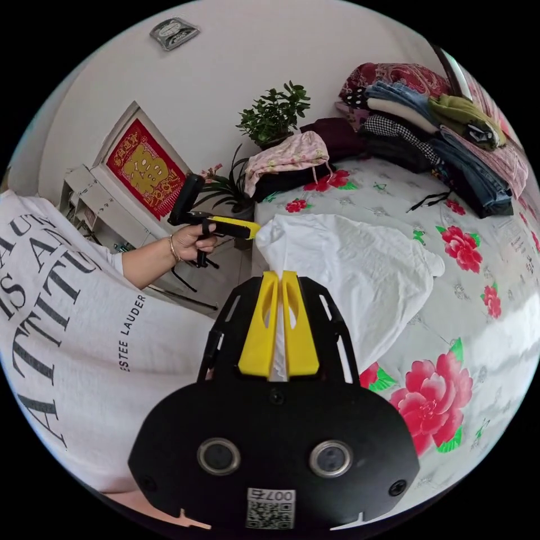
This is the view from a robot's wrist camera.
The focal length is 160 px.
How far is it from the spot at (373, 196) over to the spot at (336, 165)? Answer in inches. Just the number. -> 16.0
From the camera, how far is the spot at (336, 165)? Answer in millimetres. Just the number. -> 794
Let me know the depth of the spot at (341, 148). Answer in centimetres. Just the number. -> 68.0
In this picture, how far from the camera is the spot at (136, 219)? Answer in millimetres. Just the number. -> 1565
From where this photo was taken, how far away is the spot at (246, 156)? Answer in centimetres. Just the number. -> 131.8
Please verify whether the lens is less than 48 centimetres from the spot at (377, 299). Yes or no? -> yes
